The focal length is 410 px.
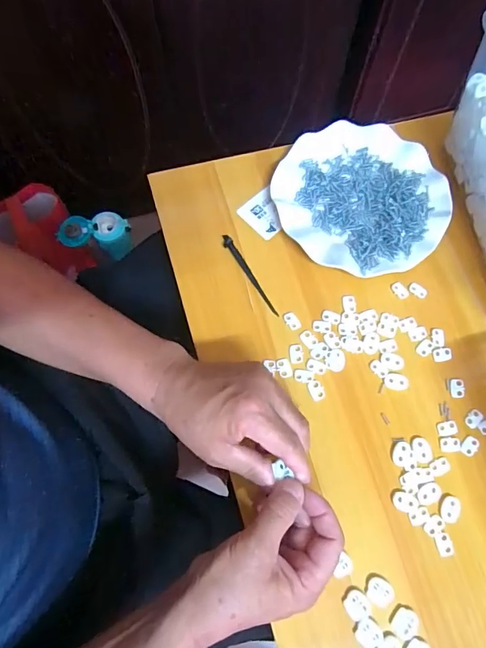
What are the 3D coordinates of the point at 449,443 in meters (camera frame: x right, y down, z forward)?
(0.199, 0.116, 0.371)

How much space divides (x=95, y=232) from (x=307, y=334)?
1.740ft

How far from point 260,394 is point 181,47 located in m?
0.638

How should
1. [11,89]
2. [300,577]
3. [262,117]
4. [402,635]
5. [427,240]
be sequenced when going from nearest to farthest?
[300,577], [402,635], [427,240], [11,89], [262,117]

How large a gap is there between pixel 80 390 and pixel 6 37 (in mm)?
522

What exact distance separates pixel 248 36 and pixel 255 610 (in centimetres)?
78.3

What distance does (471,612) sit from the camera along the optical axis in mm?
319

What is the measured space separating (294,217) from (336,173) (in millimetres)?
81

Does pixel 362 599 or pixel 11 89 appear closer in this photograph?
pixel 362 599

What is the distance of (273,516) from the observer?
0.281 m

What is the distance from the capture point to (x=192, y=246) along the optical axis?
445 millimetres

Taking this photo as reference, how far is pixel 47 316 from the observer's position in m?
0.342

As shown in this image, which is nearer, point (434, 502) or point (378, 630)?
point (378, 630)

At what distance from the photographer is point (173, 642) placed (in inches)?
10.00

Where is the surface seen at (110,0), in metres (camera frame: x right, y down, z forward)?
(-0.174, -0.429, 0.600)

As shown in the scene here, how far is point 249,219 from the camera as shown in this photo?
1.512 ft

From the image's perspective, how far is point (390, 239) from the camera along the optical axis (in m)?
0.432

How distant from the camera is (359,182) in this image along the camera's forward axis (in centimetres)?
46.6

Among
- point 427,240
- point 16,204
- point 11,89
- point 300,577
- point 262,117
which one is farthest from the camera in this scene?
point 262,117

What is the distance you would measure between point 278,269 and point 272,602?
0.302m

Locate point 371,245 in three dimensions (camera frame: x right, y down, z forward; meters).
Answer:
(0.137, -0.078, 0.428)

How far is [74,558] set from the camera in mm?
370

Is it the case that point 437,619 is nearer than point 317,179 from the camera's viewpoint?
Yes
